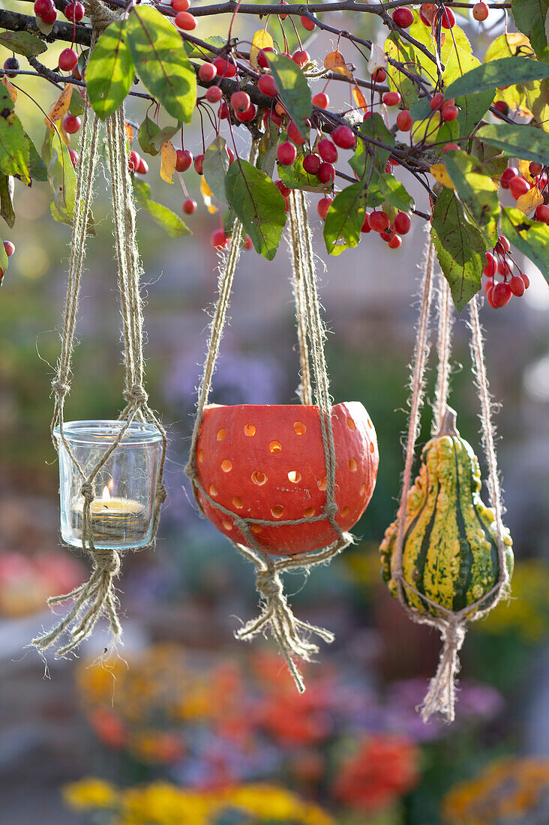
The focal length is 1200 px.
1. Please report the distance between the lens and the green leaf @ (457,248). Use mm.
~808mm
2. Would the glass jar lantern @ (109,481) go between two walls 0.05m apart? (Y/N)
N
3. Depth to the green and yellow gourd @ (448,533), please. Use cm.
~97.4cm
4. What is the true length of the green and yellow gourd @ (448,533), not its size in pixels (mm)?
~168mm
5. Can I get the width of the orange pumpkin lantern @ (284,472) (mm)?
~134mm
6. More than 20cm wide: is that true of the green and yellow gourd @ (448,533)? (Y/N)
N
